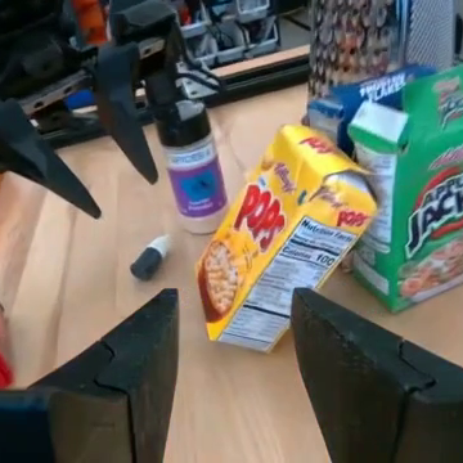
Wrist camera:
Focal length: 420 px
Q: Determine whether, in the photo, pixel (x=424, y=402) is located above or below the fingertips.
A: below
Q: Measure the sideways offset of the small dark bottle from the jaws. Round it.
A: 5 cm to the left
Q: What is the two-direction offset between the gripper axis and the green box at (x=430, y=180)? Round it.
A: 11 cm to the right / 0 cm up
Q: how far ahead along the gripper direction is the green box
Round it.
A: 12 cm
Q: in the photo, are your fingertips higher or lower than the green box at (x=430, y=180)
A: lower
